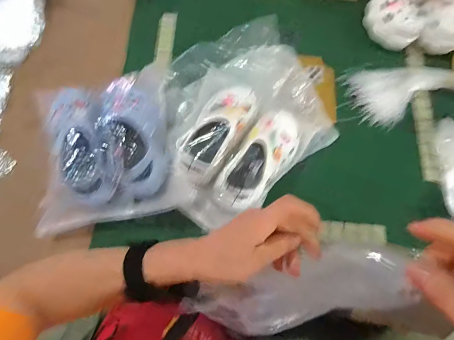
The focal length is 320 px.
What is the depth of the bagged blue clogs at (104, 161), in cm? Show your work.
Edge pixels: (36, 225), (193, 189)
Physical size ≈ 33.4 cm
Size in pixels = √((193 − 36)² + (225 − 189)²) = 161 px
Depth = focal length × physical size ÷ size in pixels = 320 × 33.4 ÷ 161 = 66.4 cm
